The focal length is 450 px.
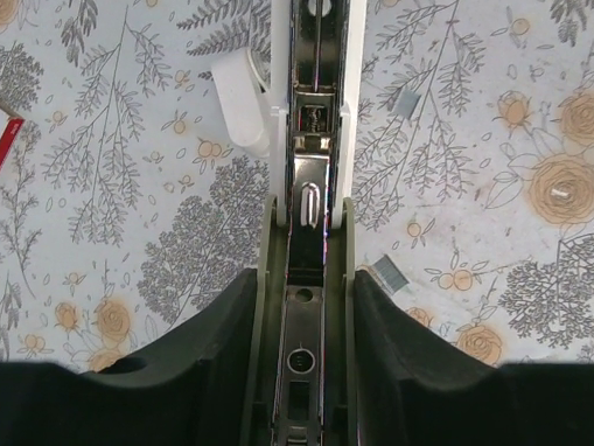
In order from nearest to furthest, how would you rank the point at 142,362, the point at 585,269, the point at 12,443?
the point at 12,443 → the point at 142,362 → the point at 585,269

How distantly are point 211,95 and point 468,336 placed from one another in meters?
0.225

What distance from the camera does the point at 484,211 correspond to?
0.873 feet

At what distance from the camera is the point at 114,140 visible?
0.322 m

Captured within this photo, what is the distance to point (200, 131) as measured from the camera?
0.306 meters

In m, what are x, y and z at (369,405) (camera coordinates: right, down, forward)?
(0.016, 0.040, 0.099)

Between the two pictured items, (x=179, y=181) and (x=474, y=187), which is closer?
(x=474, y=187)

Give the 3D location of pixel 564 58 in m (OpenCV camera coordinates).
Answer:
(0.153, -0.094, 0.251)

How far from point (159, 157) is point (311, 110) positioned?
0.209 metres

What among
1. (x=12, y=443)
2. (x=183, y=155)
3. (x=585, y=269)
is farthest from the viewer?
(x=183, y=155)

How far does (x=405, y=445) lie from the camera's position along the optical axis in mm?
63

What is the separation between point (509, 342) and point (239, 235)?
18.1 centimetres

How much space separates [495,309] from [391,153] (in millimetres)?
113

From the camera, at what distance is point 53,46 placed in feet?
1.079

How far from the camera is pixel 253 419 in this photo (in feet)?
0.355

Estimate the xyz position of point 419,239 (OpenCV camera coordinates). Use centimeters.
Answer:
(7.5, 1.0, 27.6)

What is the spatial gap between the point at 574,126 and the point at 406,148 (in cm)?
9.5

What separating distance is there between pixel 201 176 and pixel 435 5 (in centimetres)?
18.2

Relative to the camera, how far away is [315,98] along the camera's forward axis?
12.9 cm

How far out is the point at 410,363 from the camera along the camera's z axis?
75mm

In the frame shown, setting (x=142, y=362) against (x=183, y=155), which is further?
(x=183, y=155)

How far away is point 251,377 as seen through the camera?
0.114 meters

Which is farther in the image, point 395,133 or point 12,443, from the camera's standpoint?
point 395,133
